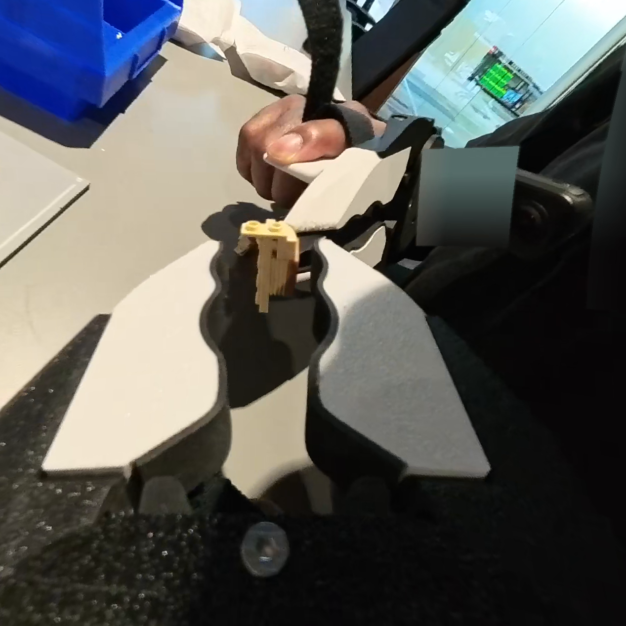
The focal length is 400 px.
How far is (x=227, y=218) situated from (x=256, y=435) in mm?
170

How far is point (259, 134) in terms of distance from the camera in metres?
0.232

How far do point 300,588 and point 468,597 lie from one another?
0.019m

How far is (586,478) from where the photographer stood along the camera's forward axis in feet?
0.648

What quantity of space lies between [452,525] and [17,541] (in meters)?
0.059

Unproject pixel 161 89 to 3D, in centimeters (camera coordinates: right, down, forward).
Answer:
(-14.8, -21.8, 35.5)

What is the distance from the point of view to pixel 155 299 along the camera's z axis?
9.4cm

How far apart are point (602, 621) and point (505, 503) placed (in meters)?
0.014

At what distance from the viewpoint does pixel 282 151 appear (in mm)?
175

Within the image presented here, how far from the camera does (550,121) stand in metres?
0.314

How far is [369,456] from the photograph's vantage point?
0.068 metres

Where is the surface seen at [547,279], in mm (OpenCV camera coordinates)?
(127, -20, 234)

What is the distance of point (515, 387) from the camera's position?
0.229 m

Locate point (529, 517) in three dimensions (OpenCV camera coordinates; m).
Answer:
(0.030, 0.028, 0.062)

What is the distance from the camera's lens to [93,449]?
6.3 centimetres

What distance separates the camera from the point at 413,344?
3.49 inches
